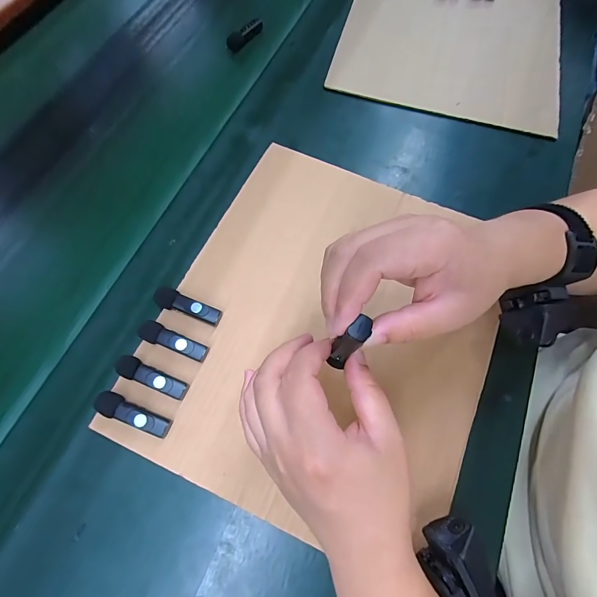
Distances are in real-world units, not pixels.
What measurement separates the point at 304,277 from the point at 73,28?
690 mm

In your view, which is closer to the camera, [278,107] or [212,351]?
[212,351]

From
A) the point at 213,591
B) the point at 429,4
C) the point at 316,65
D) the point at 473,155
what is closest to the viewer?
the point at 213,591

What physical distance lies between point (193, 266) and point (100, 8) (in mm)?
642

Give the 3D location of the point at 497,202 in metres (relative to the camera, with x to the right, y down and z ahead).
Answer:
(0.222, -0.107, 0.396)

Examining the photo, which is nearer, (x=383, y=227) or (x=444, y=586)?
(x=383, y=227)

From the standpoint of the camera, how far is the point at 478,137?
1.434 ft

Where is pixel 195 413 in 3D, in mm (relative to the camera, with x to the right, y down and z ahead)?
(-90, 99, 308)

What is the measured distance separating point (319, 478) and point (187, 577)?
18.0 cm

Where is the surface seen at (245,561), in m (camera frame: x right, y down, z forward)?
(-0.041, 0.202, 0.273)

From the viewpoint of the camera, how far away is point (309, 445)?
0.577 feet

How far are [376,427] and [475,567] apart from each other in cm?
16.5

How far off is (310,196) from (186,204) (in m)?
0.134

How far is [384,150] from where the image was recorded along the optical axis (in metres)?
0.421

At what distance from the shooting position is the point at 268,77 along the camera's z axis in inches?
17.81

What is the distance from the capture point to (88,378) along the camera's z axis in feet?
1.032

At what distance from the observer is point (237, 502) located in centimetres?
28.5

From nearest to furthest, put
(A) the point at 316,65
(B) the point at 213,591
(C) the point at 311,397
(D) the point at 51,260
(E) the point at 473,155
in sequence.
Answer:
(C) the point at 311,397 → (B) the point at 213,591 → (D) the point at 51,260 → (E) the point at 473,155 → (A) the point at 316,65

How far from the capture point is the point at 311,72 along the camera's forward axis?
0.473m

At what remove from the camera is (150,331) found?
12.58 inches

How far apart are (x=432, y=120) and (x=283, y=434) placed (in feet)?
1.398

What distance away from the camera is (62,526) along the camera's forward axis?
27.5 centimetres

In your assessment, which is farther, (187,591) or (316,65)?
(316,65)
